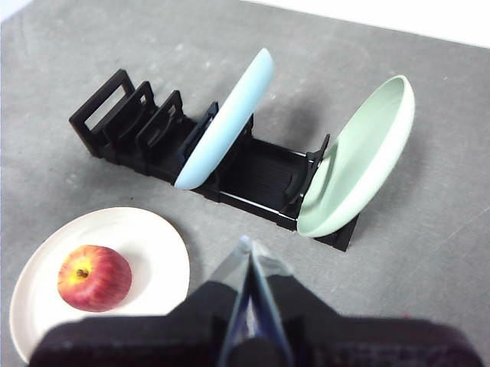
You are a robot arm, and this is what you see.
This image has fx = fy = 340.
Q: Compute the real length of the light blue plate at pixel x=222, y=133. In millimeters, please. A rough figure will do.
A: Roughly 173 mm.
